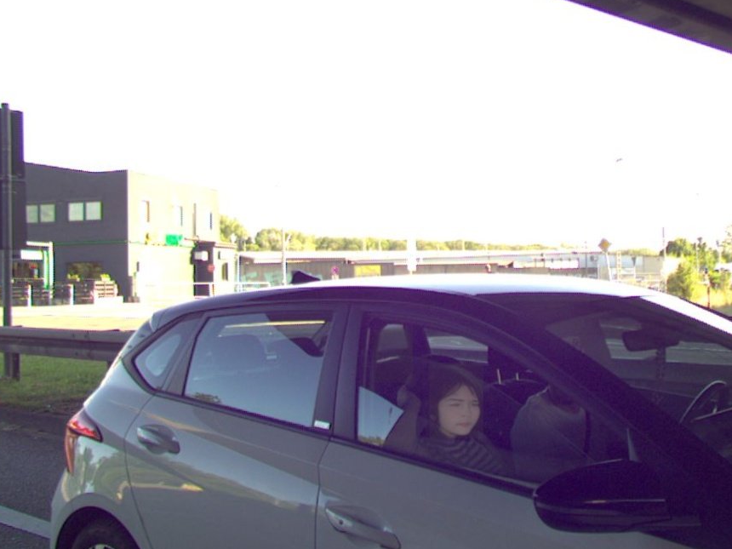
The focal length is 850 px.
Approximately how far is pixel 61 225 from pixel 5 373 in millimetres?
39289

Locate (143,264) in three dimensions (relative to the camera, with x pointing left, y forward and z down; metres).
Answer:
(12.83, 49.59, -0.61)

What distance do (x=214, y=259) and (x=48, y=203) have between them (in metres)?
10.7

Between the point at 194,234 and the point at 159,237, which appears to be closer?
the point at 159,237

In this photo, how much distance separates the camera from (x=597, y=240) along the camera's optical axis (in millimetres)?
30225

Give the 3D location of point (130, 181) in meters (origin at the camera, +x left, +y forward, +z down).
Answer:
(13.32, 48.68, -5.18)

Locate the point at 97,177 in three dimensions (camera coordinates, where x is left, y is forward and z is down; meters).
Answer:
(15.23, 48.87, -5.38)

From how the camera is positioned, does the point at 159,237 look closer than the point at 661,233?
No

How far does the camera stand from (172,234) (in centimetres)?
5269

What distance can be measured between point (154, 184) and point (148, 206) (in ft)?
4.28

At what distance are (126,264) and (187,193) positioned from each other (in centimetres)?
767

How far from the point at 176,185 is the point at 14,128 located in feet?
139

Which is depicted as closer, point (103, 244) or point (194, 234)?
point (103, 244)

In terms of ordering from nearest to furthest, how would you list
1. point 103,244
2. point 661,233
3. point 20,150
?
point 20,150 → point 661,233 → point 103,244

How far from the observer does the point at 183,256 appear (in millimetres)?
53501

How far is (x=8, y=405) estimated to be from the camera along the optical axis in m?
8.82

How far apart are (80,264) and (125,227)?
144 inches

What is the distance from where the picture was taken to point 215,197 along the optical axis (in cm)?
5777

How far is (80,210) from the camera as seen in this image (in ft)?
162

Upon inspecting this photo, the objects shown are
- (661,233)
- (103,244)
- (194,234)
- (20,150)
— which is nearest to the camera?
(20,150)

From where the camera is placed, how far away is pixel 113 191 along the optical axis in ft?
159

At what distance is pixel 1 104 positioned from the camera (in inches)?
441

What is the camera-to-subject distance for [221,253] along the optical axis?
55935 millimetres
